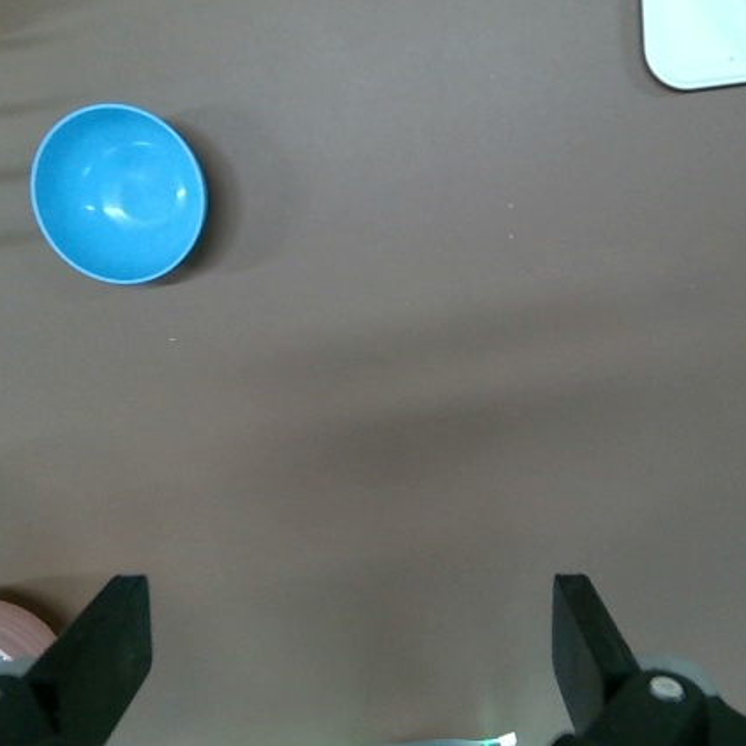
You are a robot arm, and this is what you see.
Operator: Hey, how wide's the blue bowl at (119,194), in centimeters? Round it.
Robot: 14 centimeters.
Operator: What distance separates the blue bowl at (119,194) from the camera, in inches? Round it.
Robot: 22 inches.
